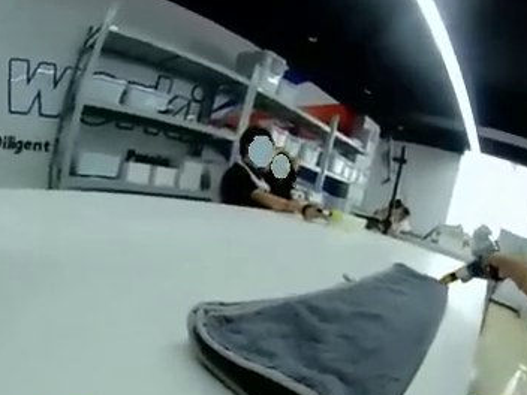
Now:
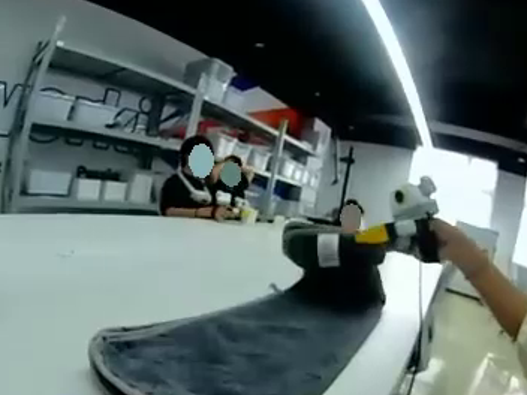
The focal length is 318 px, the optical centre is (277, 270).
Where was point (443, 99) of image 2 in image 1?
[493, 104]
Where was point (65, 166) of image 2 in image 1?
[115, 149]
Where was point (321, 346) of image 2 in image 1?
[404, 332]
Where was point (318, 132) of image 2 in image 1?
[367, 130]
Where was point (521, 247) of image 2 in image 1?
out of view
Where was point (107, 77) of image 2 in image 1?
[159, 63]
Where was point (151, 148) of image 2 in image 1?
[203, 137]
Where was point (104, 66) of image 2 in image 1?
[157, 53]
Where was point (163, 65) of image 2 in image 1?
[216, 54]
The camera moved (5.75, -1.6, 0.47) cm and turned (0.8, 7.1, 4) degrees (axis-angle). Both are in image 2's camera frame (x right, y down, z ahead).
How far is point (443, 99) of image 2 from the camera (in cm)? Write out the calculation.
Match in image 1: (493, 104)
Lens distortion: too large to triangulate
Estimated depth ≈ 371.4 cm
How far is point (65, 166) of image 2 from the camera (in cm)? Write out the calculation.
Match in image 1: (115, 149)
Lens distortion: too large to triangulate
Estimated depth ≈ 224.4 cm
